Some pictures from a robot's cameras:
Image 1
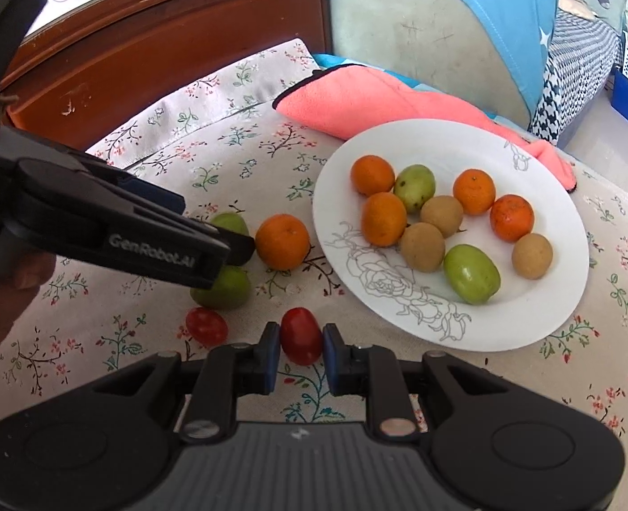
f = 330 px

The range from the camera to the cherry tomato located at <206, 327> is 17.5 cm.
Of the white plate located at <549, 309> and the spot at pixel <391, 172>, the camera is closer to the white plate located at <549, 309>.
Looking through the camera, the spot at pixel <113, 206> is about 9.3 cm away.
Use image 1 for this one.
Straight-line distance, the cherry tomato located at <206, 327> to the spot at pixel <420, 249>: 12.6 cm.
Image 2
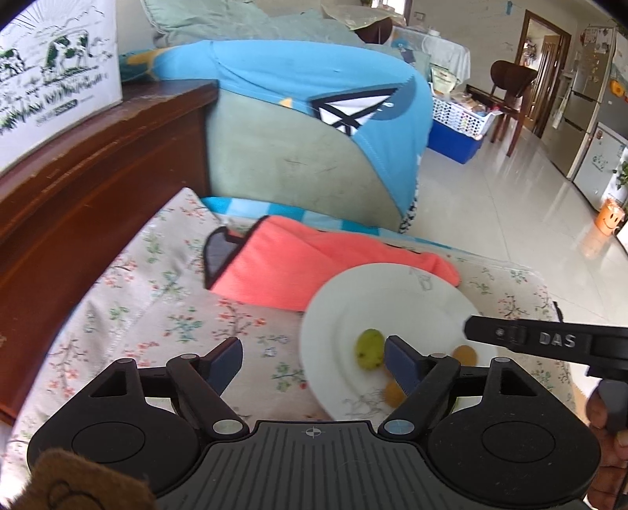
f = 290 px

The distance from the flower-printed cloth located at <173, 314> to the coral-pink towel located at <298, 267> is 14.3 cm.
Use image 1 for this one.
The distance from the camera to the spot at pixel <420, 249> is 18.2 cm.
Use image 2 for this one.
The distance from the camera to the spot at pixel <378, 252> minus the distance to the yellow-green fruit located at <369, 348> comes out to 10.2 cm.
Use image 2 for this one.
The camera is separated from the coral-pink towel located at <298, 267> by 30.9 cm.
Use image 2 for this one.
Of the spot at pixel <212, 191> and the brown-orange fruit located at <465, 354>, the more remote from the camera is the spot at pixel <212, 191>.
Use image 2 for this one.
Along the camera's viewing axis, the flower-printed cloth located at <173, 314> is 27.8 cm out.
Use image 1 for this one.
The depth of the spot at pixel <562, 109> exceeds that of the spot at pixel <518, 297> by 16.8 cm.
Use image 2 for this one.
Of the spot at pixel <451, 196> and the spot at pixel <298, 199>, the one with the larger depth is the spot at pixel <451, 196>.
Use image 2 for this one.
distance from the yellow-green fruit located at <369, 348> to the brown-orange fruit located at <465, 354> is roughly 9.9 cm
